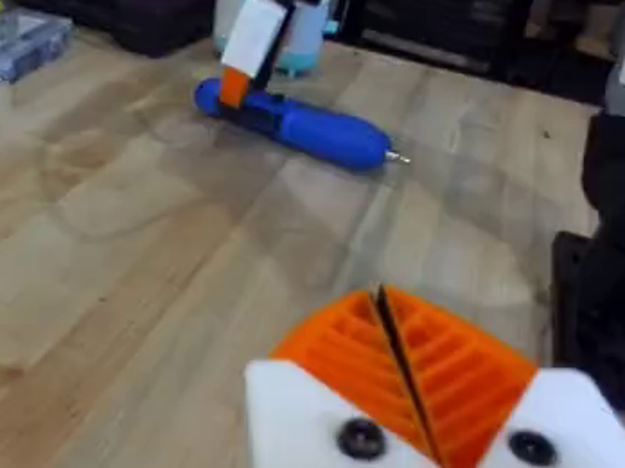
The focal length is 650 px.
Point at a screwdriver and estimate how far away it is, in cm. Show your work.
Location: (338, 138)
Edges: (197, 86), (406, 163)
Apparent size = √((406 - 197)² + (163 - 86)²) = 223 px
Physical size ≈ 22.4 cm
Depth = focal length × physical size / apparent size = 650 × 22.4 / 223 = 65.3 cm
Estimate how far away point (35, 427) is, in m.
0.343
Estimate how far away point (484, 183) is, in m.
0.633
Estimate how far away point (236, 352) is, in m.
0.407
